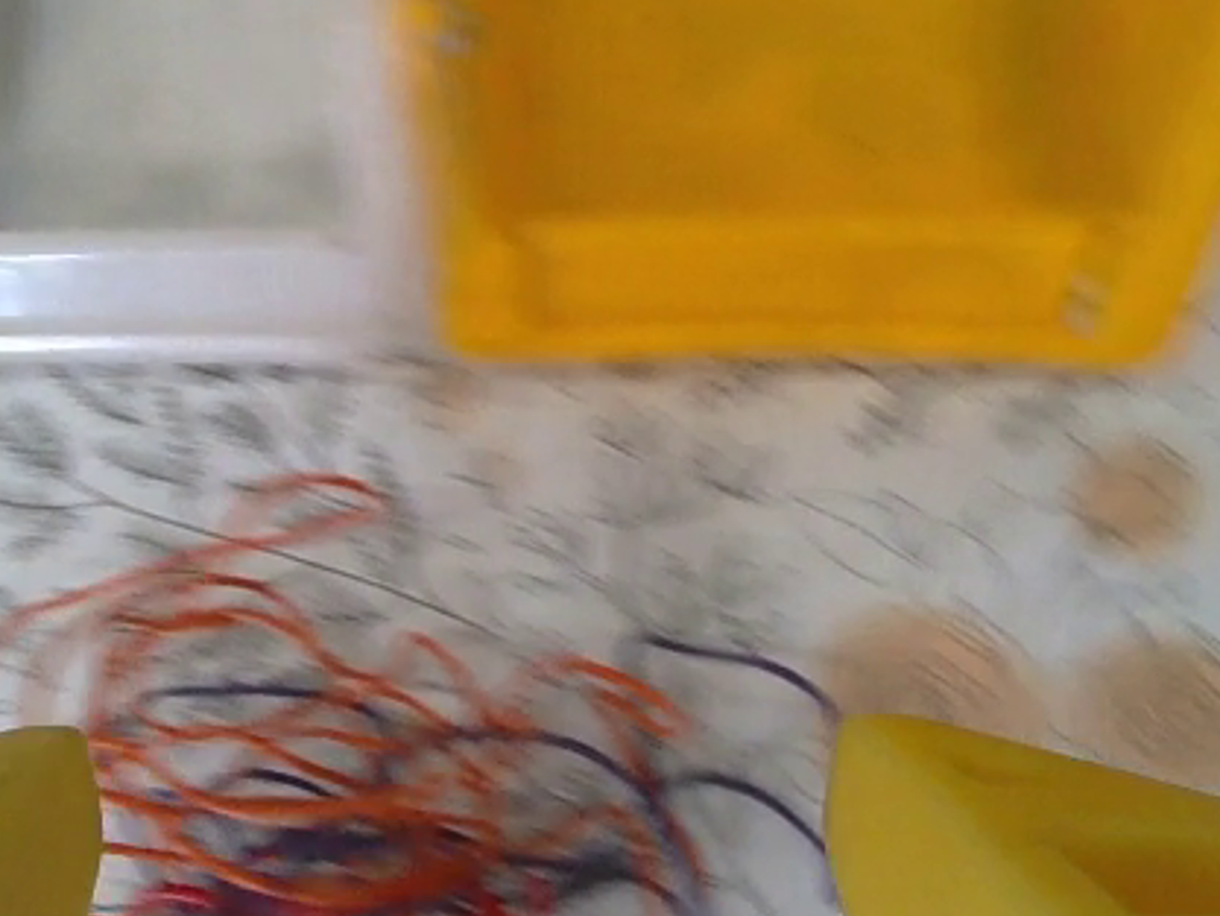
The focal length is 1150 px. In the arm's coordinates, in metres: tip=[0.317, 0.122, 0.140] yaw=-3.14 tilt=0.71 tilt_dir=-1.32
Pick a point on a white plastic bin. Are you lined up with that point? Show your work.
White plastic bin: at (39, 45)
Going straight down, the gripper lands at: (595, 689)
Offset right in the image ≈ -0.124 m
Offset up in the image ≈ 0.147 m
Image right, in the arm's axes = (cos(yaw), sin(yaw)) = (cos(-3.14), sin(-3.14)) = (-1.000, -0.002)
Image up, in the arm's axes = (-sin(yaw), cos(yaw)) = (0.002, -1.000)
Move = offset right * image right + offset up * image up = -0.124 * (-1.000, -0.002) + 0.147 * (0.002, -1.000) = (0.124, -0.147) m
Target = tip + move = (0.317, 0.122) + (0.124, -0.147) = (0.441, -0.025) m
Distance to move = sqrt(0.124^2 + (-0.147)^2) = 0.192 m
Lined up (within 0.02 m)? 0.192 >= 0.02, so no
